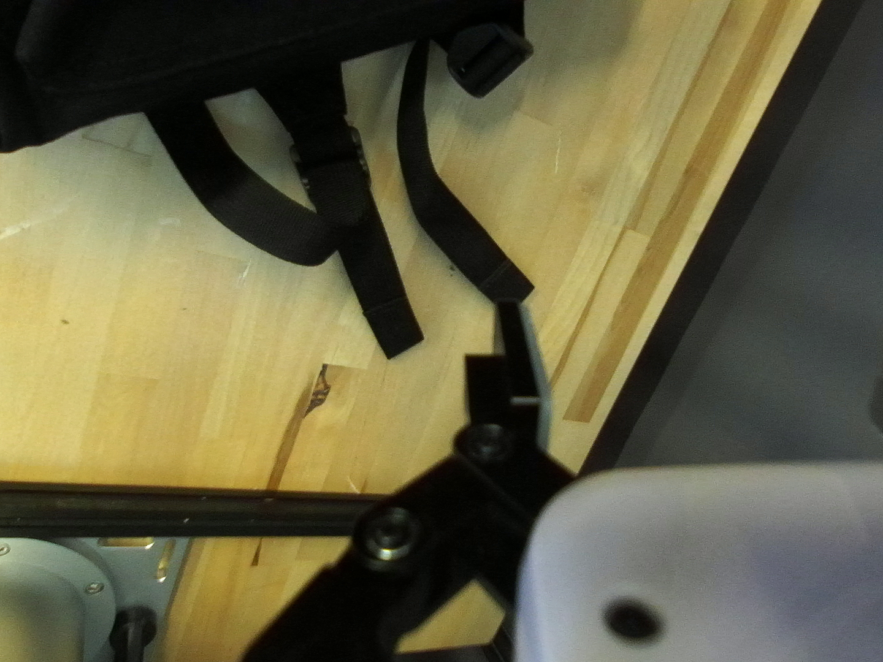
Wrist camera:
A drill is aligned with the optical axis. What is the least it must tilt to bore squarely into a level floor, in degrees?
36
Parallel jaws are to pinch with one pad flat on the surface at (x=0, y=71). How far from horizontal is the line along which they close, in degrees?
57
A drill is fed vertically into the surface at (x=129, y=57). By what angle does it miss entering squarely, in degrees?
4
